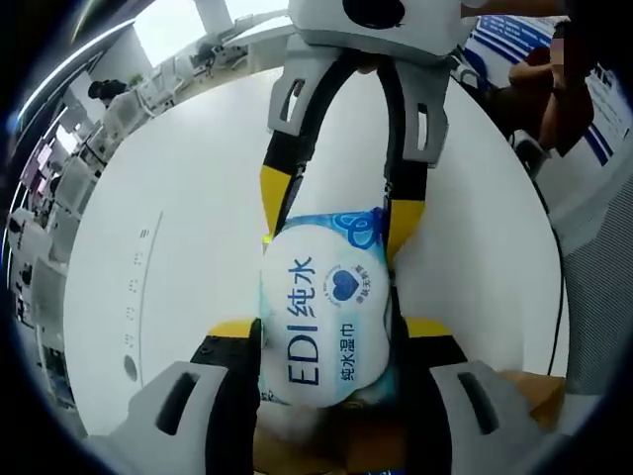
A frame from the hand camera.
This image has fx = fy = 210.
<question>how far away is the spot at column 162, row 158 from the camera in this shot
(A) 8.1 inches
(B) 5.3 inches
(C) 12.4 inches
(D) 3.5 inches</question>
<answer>C</answer>
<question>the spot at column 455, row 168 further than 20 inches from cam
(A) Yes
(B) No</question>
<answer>B</answer>
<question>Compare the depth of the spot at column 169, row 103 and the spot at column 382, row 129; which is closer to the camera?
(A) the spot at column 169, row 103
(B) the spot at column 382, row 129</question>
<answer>B</answer>
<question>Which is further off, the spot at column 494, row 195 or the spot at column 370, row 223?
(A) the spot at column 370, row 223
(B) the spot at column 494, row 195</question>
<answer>B</answer>
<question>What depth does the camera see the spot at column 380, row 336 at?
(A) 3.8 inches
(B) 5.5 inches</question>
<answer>A</answer>
